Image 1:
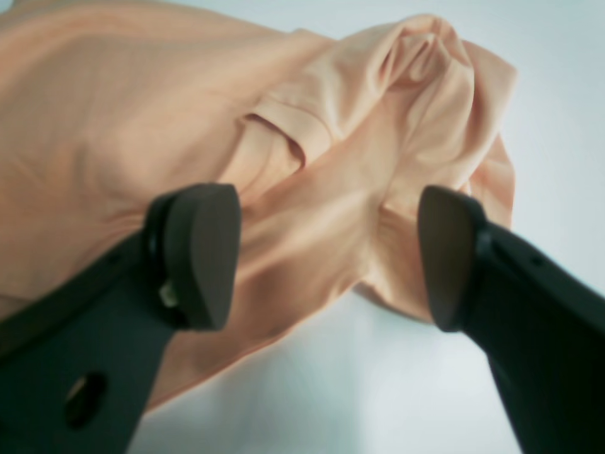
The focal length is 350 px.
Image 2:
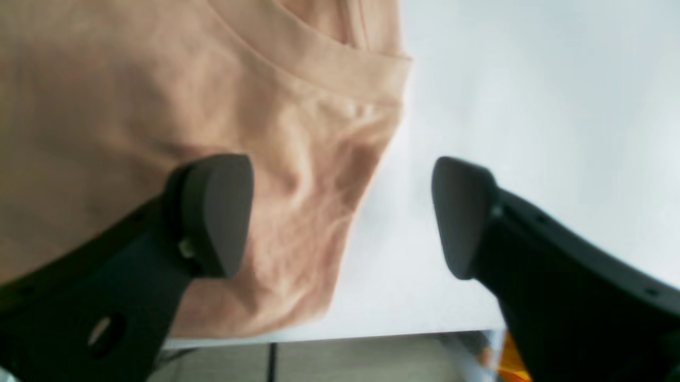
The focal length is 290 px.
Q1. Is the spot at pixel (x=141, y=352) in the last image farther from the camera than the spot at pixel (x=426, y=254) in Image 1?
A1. No.

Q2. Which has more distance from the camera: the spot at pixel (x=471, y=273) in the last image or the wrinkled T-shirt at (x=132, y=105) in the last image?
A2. The wrinkled T-shirt at (x=132, y=105) in the last image.

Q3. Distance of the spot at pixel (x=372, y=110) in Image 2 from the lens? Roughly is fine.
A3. 6 inches.

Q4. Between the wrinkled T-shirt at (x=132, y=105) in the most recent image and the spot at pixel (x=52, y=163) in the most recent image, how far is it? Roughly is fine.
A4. 2 inches.

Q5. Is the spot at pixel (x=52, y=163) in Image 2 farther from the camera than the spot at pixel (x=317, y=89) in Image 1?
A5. No.

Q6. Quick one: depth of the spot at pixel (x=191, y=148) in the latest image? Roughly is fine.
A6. 5 inches.

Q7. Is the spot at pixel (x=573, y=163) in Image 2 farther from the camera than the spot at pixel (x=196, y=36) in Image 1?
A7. No.

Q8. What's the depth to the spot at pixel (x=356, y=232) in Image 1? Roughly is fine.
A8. 8 inches.

